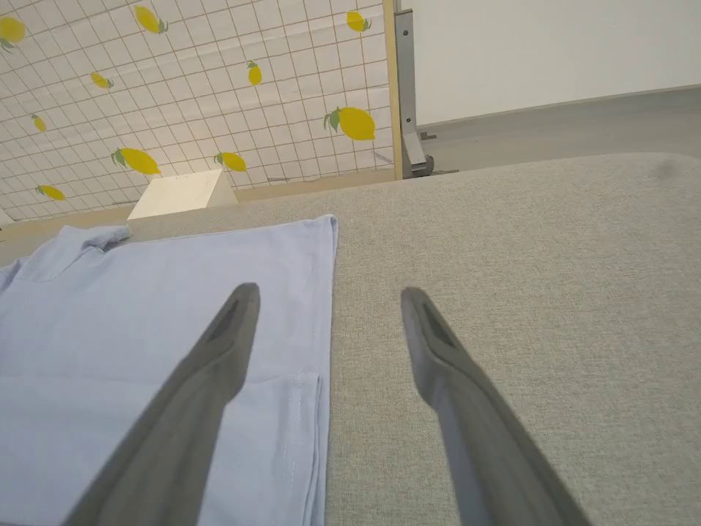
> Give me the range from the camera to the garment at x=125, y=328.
Around 306 millimetres
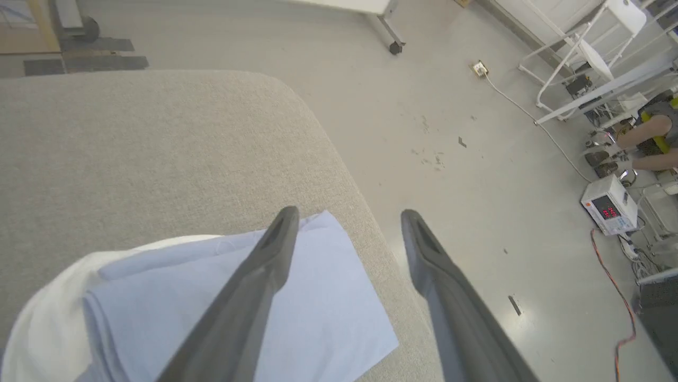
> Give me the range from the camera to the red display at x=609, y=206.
Around 1611 millimetres
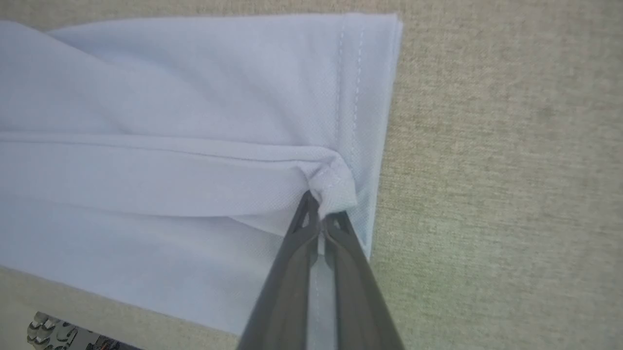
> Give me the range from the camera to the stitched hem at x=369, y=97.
Around 92 millimetres
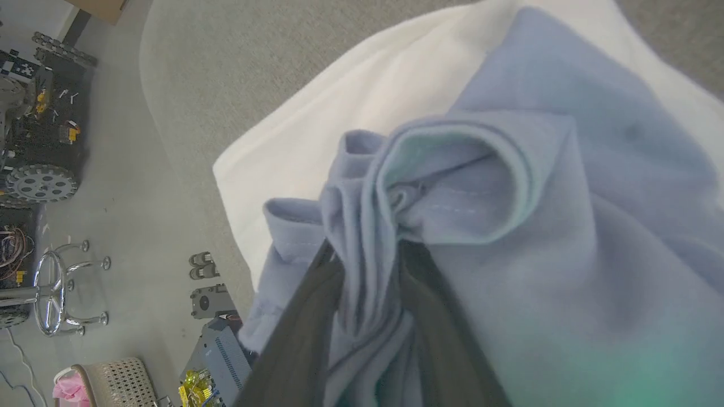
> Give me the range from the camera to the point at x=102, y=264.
Around 1149 millimetres
